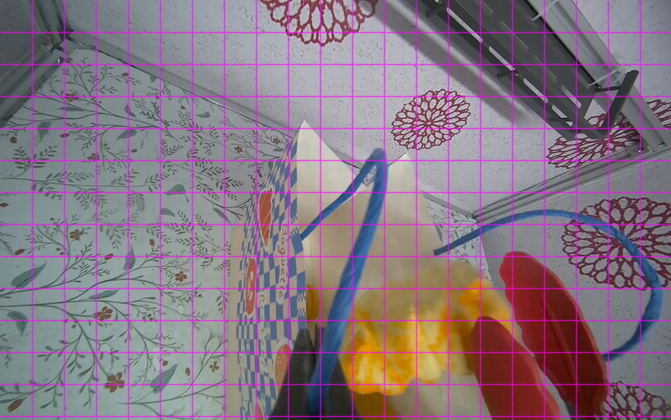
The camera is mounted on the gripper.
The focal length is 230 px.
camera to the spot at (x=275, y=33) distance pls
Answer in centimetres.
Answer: Somewhere near 41.4 cm.
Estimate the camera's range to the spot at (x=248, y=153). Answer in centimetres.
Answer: Close to 48.0 cm.
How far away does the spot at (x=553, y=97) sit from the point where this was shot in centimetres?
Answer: I'd say 35.4 cm.
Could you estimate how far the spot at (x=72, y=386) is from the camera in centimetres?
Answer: I'd estimate 25.8 cm.
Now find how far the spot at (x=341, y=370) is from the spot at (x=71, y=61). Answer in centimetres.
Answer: Somewhere around 58.9 cm.
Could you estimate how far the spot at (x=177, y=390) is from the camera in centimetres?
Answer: Roughly 29.7 cm.
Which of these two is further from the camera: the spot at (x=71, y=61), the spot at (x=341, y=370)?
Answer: It would be the spot at (x=71, y=61).
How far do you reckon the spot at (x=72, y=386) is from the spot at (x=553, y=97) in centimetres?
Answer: ~72.3 cm
